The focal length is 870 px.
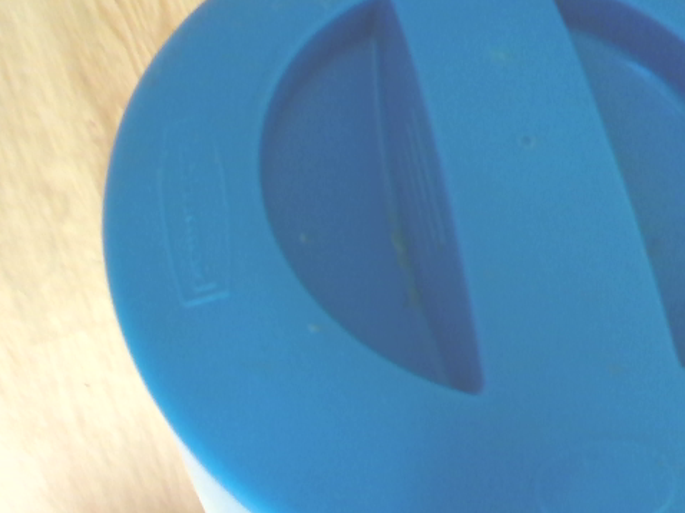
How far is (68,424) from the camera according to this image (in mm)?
411

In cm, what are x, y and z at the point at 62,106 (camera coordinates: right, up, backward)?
(-11.4, 6.1, -35.2)

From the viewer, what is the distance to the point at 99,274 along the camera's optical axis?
0.388m

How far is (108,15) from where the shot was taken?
344 millimetres

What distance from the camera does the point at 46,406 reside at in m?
0.404

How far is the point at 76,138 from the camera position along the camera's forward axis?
0.359 metres

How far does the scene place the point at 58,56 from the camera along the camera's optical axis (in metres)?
0.344

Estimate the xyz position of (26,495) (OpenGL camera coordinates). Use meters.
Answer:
(-0.152, -0.115, -0.415)

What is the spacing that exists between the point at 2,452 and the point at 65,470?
3.2cm

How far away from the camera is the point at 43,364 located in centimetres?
39.5

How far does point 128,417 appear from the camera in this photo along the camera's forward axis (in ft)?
1.384

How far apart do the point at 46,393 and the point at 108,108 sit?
13.9 cm

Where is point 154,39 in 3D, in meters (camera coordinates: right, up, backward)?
(-0.076, 0.088, -0.353)

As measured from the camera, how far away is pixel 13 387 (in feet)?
1.294
